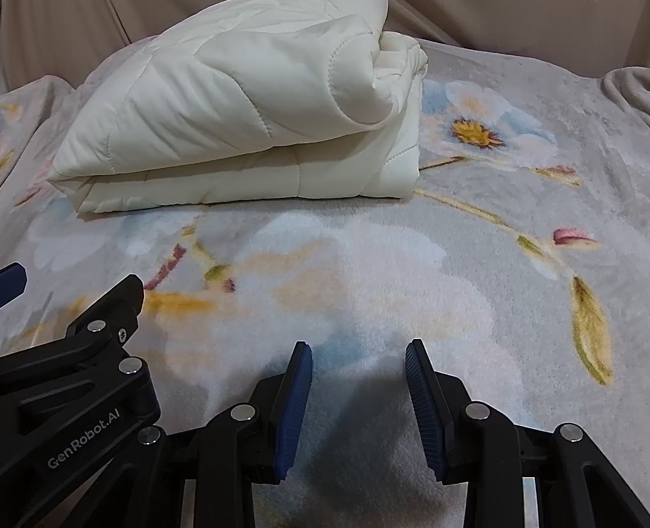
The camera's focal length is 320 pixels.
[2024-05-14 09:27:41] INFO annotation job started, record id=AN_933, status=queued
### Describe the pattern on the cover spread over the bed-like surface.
It has large, soft-coloured flowers with leaves and stems on a pale grey background.

### Tell me how far into the scene the spot at (284, 321) sits, measured from the camera. Give it in mm.
135 mm

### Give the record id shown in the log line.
The record id is AN_933.

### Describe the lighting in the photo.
Soft and fairly even

### What distance is there between the quilt near (252, 116) and the spot at (393, 68)? Give it in mm.
96 mm

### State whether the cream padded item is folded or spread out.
Folded

### Camera-to-quilt near (252, 116) range? Give it in mm.
124 mm

